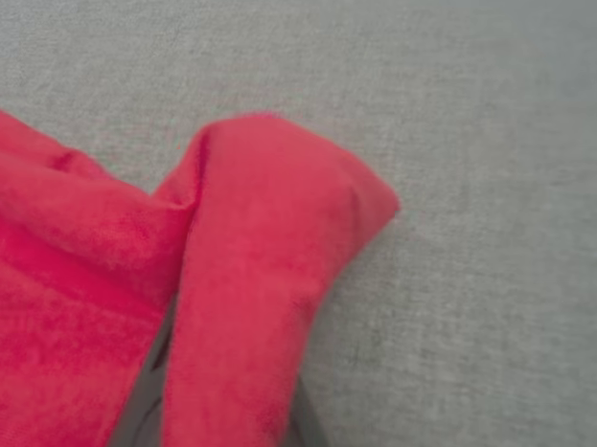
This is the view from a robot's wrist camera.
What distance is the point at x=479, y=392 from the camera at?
Roughly 3.4 inches

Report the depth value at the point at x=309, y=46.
Roughly 6.2 inches

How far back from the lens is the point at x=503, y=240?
Roughly 4.1 inches

